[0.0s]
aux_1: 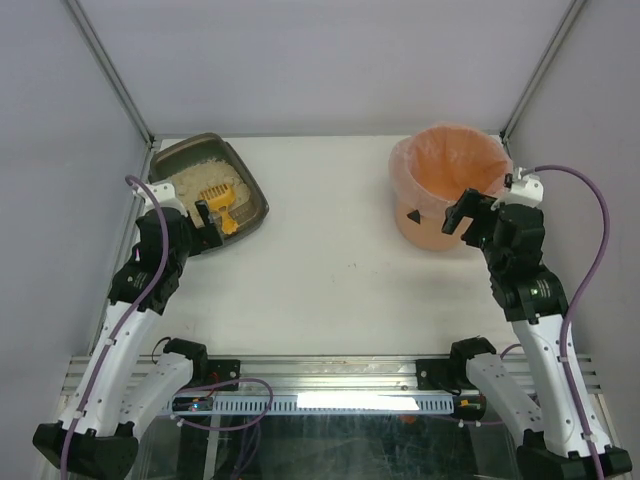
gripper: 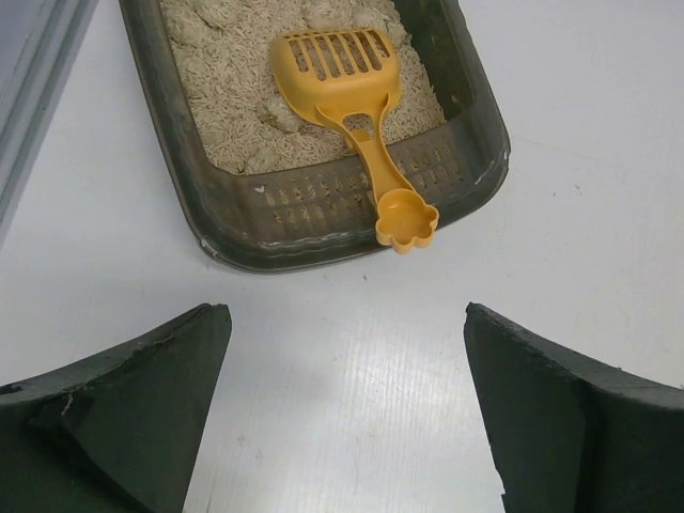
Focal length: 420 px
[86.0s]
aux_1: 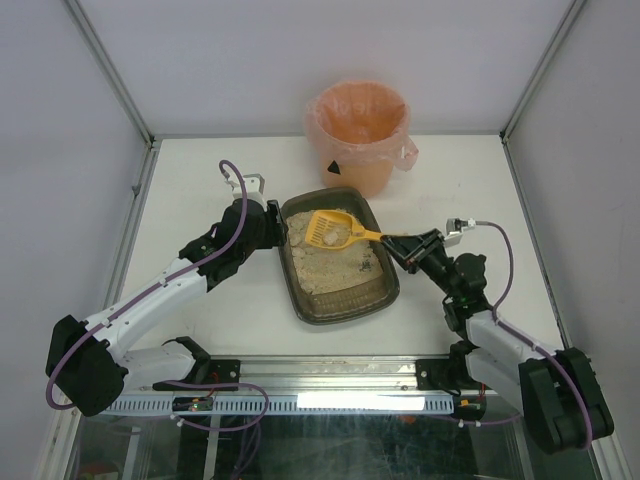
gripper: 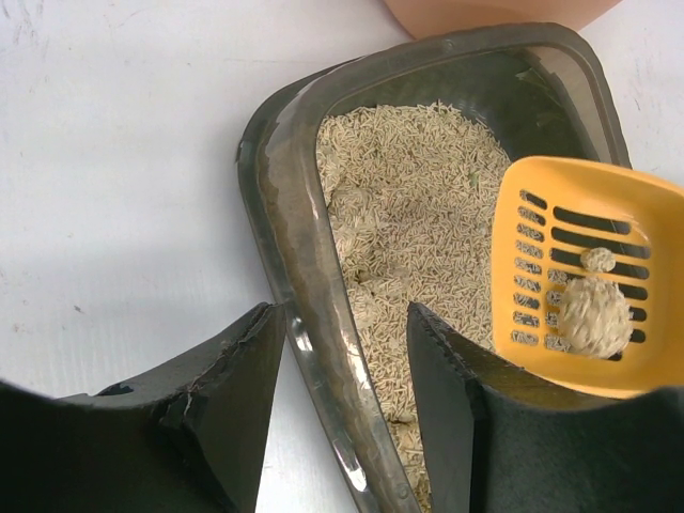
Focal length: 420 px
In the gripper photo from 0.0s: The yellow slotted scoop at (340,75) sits thirty-two centimetres from the camera.
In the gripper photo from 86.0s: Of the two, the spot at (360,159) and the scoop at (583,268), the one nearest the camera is the scoop at (583,268).
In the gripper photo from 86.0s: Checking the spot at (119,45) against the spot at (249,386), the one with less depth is the spot at (249,386).
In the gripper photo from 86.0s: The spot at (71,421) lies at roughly four centimetres from the camera.
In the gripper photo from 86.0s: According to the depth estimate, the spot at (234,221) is thirty centimetres from the camera.
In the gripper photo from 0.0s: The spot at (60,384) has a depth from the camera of eight centimetres.
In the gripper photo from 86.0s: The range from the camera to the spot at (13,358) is twenty-five centimetres.
